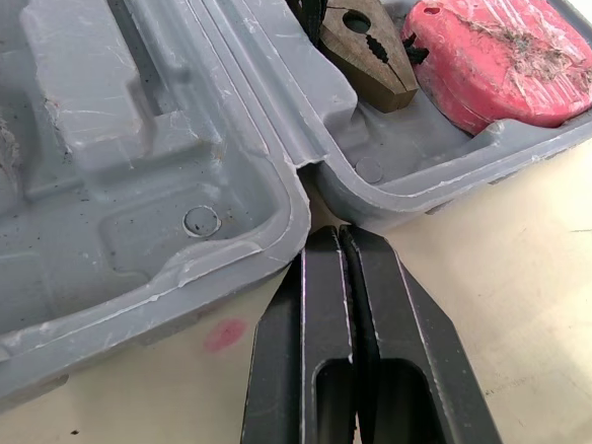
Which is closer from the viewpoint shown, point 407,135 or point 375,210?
point 375,210

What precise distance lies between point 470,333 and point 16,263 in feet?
0.335

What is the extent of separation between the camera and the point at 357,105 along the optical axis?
0.110m

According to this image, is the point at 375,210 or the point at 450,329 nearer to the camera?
the point at 450,329

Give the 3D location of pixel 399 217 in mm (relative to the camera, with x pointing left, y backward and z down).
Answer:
(-24, -90, -1)

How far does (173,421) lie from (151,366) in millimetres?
11

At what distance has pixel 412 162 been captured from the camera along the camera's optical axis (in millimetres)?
110

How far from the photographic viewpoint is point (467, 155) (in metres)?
0.099

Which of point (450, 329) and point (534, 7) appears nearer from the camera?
point (450, 329)

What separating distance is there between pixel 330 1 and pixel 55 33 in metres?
0.072

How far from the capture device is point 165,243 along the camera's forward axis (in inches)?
3.38

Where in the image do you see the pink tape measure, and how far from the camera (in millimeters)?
[508,40], 116 millimeters

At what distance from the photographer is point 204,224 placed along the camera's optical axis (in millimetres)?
89

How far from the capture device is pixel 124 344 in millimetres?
66

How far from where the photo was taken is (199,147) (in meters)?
0.090

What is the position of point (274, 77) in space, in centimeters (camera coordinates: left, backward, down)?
(0.5, -9.4, -3.5)

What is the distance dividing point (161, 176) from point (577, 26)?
0.463ft

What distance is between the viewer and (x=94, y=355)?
64 millimetres
